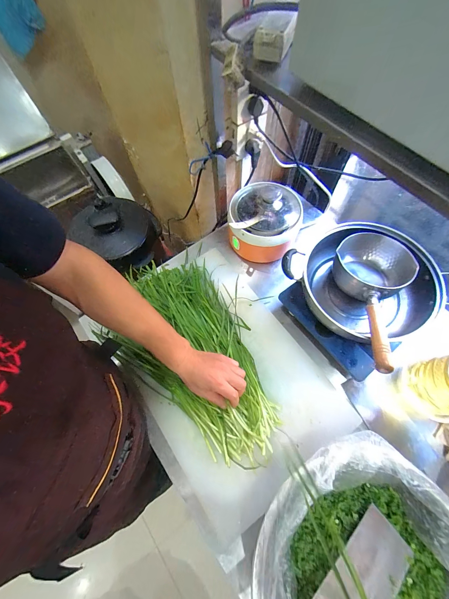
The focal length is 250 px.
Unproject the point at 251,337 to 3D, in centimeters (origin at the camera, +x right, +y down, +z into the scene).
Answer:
(6.5, 9.2, 60.1)

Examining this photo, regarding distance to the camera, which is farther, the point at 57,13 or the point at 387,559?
the point at 57,13

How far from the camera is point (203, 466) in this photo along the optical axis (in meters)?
0.495

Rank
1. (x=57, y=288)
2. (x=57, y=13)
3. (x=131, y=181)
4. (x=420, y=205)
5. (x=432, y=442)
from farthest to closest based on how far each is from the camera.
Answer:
(x=131, y=181), (x=57, y=13), (x=420, y=205), (x=432, y=442), (x=57, y=288)

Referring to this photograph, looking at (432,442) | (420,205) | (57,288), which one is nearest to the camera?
(57,288)

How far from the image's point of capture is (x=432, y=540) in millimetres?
386

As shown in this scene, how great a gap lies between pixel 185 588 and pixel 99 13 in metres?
1.661

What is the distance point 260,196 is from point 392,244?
1.059ft

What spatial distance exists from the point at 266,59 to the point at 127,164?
3.253ft

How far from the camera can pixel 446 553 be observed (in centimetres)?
37.1

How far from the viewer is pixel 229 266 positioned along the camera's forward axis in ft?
2.238

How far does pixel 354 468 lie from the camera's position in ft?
1.314

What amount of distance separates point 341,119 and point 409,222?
470mm

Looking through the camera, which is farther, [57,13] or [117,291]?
[57,13]

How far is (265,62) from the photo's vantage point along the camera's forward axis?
35.4 centimetres

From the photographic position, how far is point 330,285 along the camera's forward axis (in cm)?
60.5

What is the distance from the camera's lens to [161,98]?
0.493m

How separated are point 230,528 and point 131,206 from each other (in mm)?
884

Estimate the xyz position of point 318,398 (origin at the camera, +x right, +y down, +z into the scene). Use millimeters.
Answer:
(203, 214, 533)

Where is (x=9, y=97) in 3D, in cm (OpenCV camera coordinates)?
(-72.4, -68.0, 83.0)

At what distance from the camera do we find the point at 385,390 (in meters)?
0.568

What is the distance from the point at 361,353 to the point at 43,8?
1.322 m
